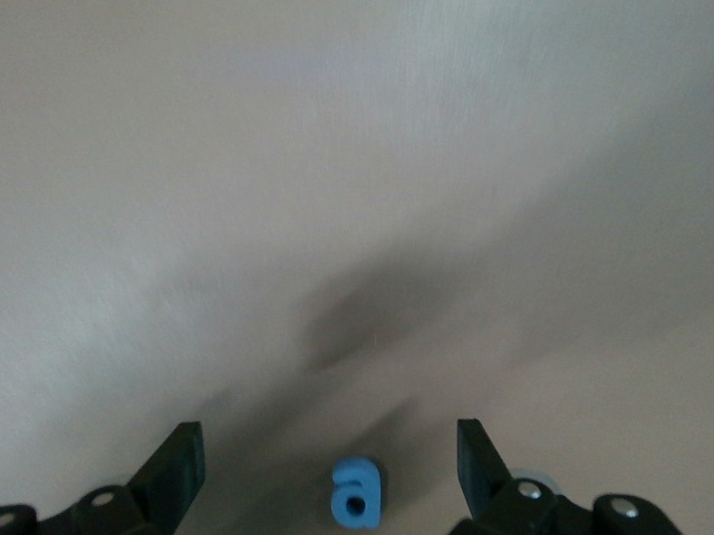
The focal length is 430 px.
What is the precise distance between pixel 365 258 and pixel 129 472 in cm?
15.9

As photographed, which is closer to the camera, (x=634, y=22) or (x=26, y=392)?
(x=634, y=22)

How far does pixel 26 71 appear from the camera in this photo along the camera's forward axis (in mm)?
180

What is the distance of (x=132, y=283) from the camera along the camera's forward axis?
0.640 ft

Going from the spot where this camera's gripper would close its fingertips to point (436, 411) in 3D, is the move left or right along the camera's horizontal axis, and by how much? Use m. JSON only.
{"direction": "right", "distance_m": 0.047}

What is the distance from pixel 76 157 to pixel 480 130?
0.174 m

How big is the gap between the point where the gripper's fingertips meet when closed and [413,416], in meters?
0.055

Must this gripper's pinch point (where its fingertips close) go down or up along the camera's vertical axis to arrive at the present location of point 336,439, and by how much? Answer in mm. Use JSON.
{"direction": "down", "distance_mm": 22}

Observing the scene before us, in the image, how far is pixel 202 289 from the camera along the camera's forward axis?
0.639 ft

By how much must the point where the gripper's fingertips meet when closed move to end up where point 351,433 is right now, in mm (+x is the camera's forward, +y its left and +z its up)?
(42, -7, -19)

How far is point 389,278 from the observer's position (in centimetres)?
19.2

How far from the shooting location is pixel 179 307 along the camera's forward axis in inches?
7.74

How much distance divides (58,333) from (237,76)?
14.4 centimetres

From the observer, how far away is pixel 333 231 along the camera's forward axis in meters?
0.189

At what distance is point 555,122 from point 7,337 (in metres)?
0.265

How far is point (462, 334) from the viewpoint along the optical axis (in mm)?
196

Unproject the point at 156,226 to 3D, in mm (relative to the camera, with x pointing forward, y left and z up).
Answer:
(190, 90, 19)

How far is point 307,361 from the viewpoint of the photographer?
0.200 meters

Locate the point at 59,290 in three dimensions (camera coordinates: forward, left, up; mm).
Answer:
(197, 138, -10)

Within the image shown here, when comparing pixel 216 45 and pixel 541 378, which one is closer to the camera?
pixel 216 45

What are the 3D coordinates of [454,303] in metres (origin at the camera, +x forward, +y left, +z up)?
(0.193, -0.043, -0.015)

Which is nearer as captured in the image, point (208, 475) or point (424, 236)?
point (424, 236)

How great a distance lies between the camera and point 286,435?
0.207 metres

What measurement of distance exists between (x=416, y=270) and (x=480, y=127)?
0.066 m

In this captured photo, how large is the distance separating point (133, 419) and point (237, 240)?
103mm
